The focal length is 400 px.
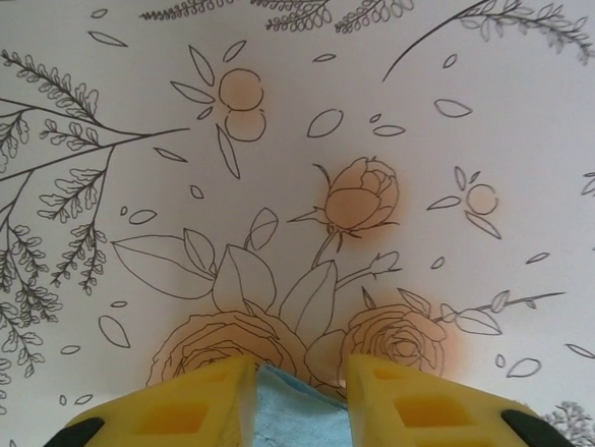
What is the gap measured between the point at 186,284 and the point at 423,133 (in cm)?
6.8

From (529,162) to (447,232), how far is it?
2.7 cm

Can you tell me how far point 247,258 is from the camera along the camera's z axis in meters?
0.095

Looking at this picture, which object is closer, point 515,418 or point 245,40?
point 515,418

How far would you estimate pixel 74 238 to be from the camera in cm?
9.4

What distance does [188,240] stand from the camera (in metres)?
0.095

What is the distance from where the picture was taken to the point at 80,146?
0.305 feet

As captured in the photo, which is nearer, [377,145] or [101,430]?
[101,430]

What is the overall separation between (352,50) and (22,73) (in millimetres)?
78

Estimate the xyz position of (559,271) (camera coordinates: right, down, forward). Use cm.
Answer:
(6.5, 1.2, 9.8)

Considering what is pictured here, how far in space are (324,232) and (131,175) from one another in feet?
0.158

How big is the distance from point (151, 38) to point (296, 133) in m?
0.041

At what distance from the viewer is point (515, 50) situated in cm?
9.5

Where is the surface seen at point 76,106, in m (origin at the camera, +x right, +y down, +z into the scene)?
(-0.052, -0.028, 0.093)

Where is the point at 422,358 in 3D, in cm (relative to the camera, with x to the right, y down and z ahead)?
(3.1, 3.4, 9.8)

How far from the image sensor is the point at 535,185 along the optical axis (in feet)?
0.318

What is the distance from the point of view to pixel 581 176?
0.097 meters

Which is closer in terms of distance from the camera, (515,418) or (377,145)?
(515,418)

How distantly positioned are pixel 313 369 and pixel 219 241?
0.039 meters

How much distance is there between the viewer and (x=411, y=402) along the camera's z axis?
7.0cm

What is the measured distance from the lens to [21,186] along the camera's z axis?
0.093 m
